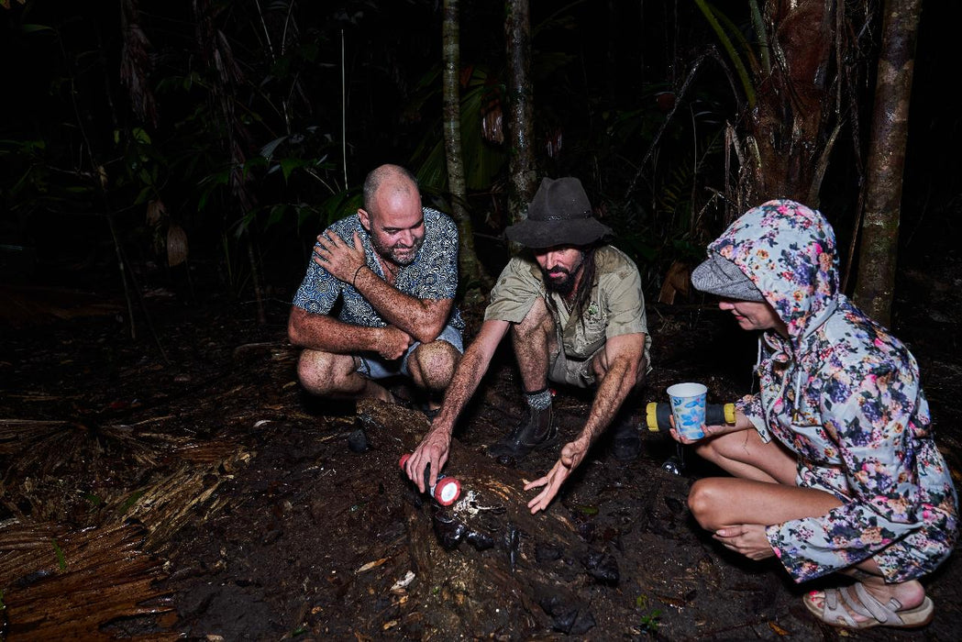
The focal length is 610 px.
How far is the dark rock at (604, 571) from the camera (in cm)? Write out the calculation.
Edges: (585, 567), (618, 567)
True size ≈ 13.2 cm
Apparent size = 618 − 585 = 33 px
Distance from the camera = focal length × true size ÷ apparent size = 610 × 13.2 ÷ 33 = 244.0 cm
